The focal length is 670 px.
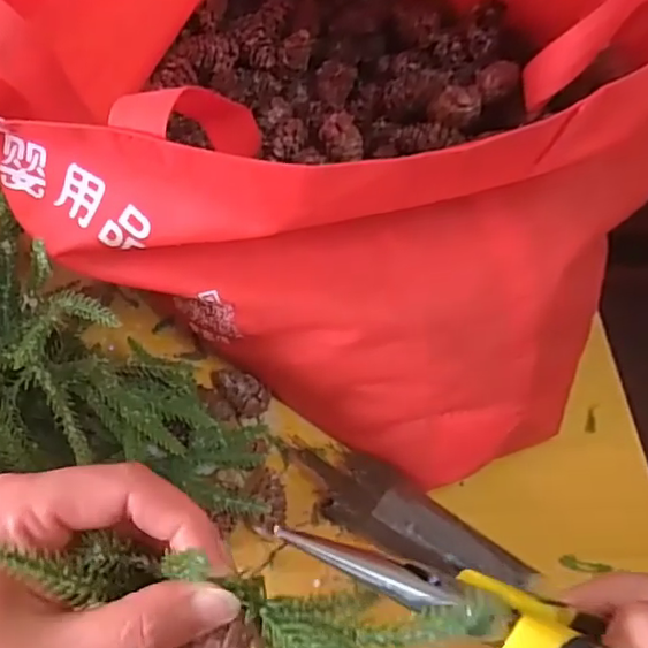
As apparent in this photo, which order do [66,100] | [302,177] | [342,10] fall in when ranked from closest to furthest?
[302,177] < [66,100] < [342,10]

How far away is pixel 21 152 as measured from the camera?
0.301m

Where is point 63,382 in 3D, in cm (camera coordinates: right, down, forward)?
(-13.4, 3.0, 32.1)

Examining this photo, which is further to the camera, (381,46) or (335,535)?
(381,46)

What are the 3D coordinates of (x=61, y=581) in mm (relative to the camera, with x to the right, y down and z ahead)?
(-71, 70, 164)

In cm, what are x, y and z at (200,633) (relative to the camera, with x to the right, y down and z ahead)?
(-3.4, 8.6, 17.3)

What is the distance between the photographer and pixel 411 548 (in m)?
0.370

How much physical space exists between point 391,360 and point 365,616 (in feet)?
0.603

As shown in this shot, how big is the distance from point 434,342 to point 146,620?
0.743 feet

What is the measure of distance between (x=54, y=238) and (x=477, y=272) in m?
0.207

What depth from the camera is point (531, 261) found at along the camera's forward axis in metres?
0.366

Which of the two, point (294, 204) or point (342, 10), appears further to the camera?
point (342, 10)

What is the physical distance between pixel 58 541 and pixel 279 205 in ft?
0.521

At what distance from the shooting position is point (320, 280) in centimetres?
34.5

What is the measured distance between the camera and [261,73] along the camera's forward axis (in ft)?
1.470

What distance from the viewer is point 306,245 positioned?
0.341 metres

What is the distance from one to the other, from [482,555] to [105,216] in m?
0.265

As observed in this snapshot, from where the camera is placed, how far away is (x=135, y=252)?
31.9cm

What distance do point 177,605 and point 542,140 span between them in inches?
8.96

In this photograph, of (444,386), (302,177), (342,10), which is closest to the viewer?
(302,177)

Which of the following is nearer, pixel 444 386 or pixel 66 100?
pixel 66 100

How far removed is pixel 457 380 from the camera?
0.368m

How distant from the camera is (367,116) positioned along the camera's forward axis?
473 millimetres
